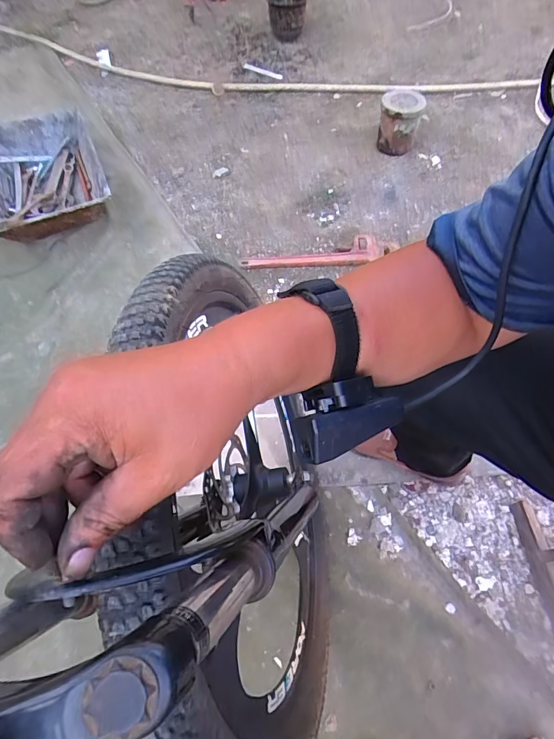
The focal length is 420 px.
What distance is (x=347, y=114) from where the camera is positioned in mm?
1266

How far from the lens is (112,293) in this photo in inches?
38.52

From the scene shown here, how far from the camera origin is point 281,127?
1270 millimetres

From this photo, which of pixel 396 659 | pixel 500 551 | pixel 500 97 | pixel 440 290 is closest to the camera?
pixel 440 290

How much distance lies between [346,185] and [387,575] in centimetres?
98.7

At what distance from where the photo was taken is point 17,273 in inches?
40.78

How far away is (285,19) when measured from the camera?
1386 millimetres

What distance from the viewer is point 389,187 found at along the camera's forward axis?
115.0 centimetres

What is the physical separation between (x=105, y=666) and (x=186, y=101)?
1.59 meters

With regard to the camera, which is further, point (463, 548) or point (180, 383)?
point (463, 548)

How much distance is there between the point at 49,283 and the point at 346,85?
1.10 meters

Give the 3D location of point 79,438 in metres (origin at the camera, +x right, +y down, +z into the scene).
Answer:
(-0.082, 0.028, 0.172)

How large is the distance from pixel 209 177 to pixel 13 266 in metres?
0.58

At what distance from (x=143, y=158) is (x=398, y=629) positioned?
135.2 centimetres

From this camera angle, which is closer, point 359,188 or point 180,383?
point 180,383

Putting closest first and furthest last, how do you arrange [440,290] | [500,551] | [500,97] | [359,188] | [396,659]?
[440,290] < [396,659] < [500,551] < [359,188] < [500,97]

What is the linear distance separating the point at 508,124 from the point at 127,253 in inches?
46.52

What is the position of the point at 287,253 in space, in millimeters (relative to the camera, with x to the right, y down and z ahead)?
(26, -296, 1063)

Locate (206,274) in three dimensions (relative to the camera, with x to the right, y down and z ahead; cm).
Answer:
(-6.9, -9.3, 41.0)

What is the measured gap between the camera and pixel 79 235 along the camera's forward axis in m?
1.09

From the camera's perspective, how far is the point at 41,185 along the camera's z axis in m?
1.19

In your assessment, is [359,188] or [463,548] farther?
[359,188]

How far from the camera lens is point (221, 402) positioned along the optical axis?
202mm
